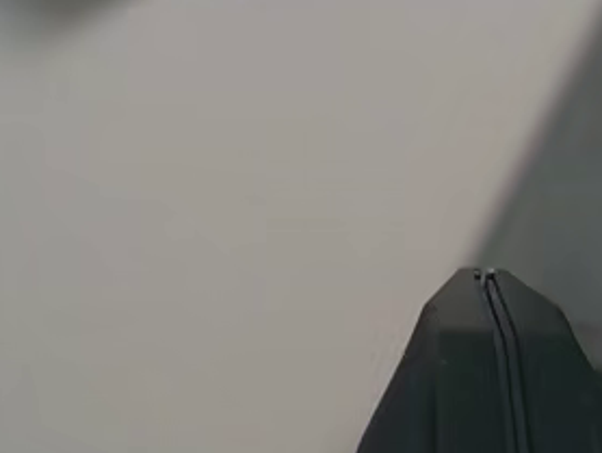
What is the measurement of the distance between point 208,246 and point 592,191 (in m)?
0.095

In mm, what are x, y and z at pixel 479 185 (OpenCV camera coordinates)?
(41, -9, 192)

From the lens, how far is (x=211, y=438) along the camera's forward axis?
188 mm

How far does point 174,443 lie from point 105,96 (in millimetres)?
107

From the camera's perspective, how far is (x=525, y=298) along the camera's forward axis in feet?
0.361

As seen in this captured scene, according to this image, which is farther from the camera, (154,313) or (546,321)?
(154,313)

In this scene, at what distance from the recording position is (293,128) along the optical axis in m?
0.220

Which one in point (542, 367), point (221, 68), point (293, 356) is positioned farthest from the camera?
point (221, 68)

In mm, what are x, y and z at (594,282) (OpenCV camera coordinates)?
(53, 10, 148)

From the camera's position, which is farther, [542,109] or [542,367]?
[542,109]

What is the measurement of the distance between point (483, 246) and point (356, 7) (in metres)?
0.085

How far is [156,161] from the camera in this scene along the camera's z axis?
23.2 cm

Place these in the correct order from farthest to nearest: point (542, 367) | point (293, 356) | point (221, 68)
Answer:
point (221, 68) → point (293, 356) → point (542, 367)

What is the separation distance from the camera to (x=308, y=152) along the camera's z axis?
8.45 inches

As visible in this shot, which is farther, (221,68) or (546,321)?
(221,68)

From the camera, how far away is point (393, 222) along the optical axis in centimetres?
19.6

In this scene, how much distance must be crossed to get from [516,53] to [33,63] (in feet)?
0.484

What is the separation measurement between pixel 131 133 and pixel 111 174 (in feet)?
0.043

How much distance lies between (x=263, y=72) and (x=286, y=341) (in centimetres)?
7.9

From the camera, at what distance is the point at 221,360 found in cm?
19.6

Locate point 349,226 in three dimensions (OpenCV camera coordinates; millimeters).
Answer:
(12, 0, 200)

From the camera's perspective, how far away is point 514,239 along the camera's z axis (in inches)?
6.63

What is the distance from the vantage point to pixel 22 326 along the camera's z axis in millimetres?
223
